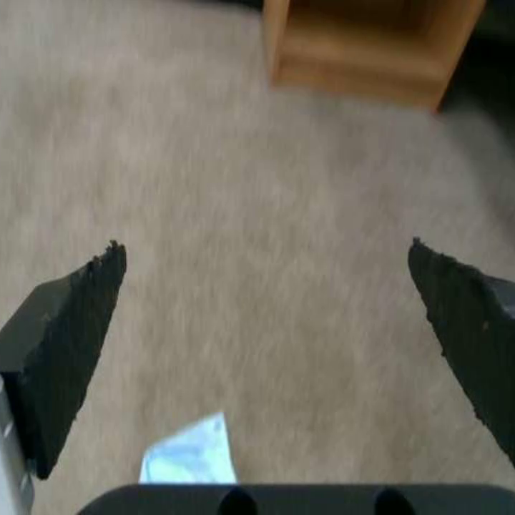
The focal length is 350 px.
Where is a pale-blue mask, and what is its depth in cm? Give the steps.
Pixel: (191, 453)
Opposite edges: (149, 448), (229, 448)
Size in the image = 229 - 149 = 80 px
True size ~ 8.2 cm
Depth = focal length * true size / size in the image = 350 * 8.2 / 80 = 35.9 cm
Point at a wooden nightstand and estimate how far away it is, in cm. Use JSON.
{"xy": [363, 43], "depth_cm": 78.5}
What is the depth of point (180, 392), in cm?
39.3
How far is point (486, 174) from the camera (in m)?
0.710
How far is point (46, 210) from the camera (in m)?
0.501
